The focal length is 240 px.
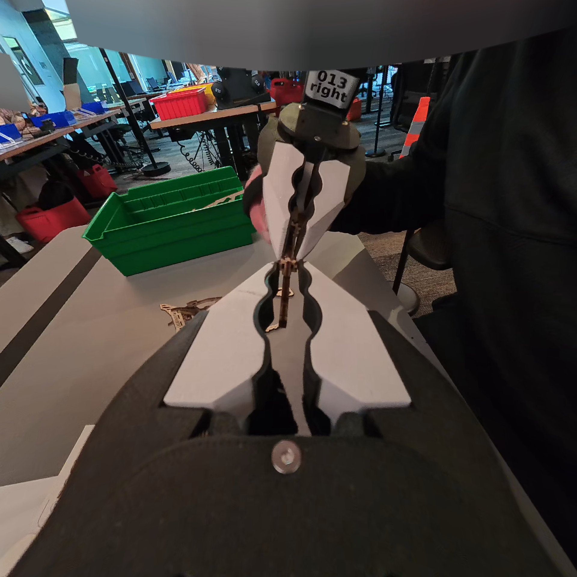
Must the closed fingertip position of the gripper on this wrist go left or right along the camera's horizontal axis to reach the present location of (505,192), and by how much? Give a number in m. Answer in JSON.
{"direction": "right", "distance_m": 0.178}

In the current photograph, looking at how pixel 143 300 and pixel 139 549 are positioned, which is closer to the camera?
pixel 139 549

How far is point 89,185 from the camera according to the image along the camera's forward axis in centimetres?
281.6

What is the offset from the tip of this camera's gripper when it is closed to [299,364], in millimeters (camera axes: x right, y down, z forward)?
(14, 111, 149)

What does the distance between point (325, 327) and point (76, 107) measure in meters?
4.085

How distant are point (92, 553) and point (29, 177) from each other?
11.112 feet

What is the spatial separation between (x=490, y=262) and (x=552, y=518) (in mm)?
204

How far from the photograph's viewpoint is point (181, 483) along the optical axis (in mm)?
45

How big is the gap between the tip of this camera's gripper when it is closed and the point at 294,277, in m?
0.268

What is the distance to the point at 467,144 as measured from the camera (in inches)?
9.43

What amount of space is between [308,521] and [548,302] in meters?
0.229

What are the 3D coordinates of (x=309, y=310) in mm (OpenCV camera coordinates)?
(9, 9, 103)

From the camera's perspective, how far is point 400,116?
226.6 centimetres

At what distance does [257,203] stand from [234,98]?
1.757 meters

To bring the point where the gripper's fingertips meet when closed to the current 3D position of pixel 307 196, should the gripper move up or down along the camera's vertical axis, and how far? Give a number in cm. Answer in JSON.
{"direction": "up", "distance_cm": 6.6}

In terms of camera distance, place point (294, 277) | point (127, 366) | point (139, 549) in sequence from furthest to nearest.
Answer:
1. point (294, 277)
2. point (127, 366)
3. point (139, 549)

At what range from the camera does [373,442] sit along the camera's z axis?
51 millimetres

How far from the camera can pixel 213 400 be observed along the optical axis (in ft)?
0.208

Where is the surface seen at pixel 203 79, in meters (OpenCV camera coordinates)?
(-0.954, -2.330, 2.702)

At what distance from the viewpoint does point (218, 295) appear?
41.2 cm

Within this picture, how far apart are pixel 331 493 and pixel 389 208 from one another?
37.0cm

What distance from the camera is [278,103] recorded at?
82.02 inches

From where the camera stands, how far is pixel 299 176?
0.192 metres

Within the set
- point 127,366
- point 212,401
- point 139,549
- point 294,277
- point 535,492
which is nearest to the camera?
point 139,549

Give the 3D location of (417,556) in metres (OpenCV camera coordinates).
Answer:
(0.020, 0.042, 0.038)

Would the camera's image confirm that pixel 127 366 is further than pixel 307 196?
Yes

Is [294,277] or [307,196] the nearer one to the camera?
[307,196]
